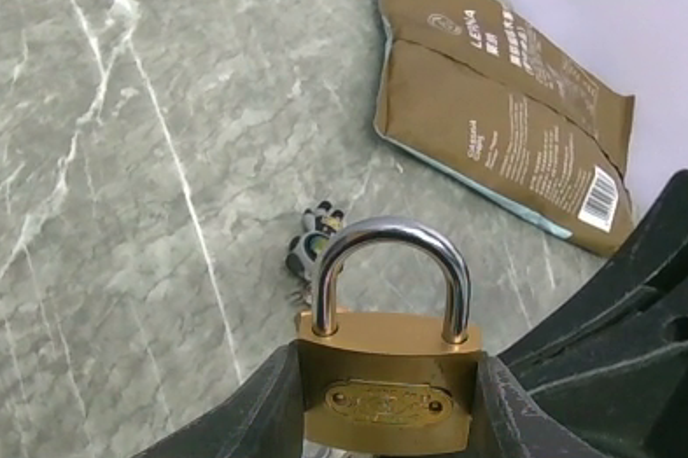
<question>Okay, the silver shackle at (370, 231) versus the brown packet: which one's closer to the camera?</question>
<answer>the silver shackle</answer>
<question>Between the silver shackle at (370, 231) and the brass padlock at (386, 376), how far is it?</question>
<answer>about 2.9 centimetres</answer>
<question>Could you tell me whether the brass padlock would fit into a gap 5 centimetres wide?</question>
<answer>yes</answer>
